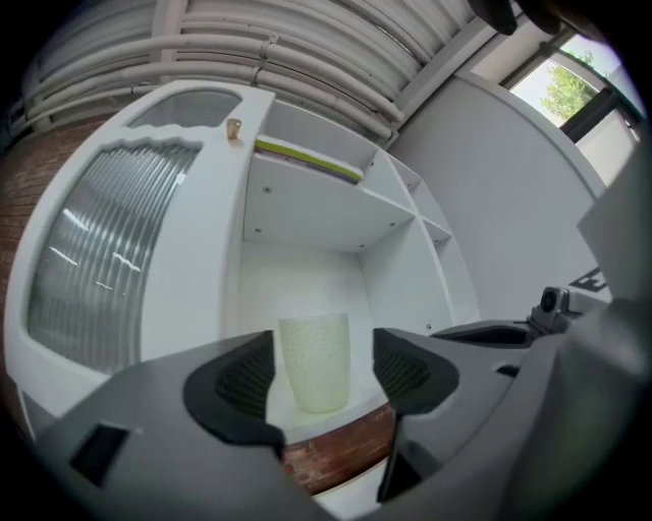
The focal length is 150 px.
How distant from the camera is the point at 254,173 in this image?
0.656 ft

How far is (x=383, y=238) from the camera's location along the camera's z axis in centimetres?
44.8

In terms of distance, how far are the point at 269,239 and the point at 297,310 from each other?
0.19m

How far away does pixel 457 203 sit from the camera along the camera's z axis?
0.70 meters

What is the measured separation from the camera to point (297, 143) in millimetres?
424

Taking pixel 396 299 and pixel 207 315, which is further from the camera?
pixel 396 299

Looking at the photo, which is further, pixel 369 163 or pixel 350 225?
pixel 369 163

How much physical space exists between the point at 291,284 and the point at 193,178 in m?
0.32

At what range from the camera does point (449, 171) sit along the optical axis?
0.73 meters

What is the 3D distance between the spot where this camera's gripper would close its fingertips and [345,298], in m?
0.35

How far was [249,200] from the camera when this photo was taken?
24.7 centimetres

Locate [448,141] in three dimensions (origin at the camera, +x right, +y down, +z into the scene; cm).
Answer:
(81.3, -77.9, 70.3)

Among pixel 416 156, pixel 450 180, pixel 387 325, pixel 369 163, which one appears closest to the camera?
pixel 387 325

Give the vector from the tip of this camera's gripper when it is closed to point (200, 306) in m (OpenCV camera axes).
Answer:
(-0.092, -0.022, -0.026)

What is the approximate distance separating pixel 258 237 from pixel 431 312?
45.1cm

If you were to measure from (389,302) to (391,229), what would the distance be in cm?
20.9

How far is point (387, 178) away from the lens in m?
0.45

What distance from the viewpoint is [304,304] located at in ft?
1.26

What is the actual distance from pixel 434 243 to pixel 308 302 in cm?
53.4

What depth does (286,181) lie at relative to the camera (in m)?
0.23

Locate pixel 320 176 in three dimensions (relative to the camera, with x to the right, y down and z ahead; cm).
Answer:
(-0.9, -13.3, 22.8)

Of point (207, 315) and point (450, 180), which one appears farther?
point (450, 180)

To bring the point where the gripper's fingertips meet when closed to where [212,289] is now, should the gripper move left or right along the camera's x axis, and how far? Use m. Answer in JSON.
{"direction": "left", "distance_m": 0.086}

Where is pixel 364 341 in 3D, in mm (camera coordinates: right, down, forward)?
(115, 247, 421)

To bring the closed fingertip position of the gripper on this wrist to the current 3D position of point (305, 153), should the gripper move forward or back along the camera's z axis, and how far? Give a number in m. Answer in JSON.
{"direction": "forward", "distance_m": 0.090}

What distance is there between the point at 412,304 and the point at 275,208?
0.39 m

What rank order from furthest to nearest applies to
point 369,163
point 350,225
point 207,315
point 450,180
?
point 450,180
point 369,163
point 350,225
point 207,315
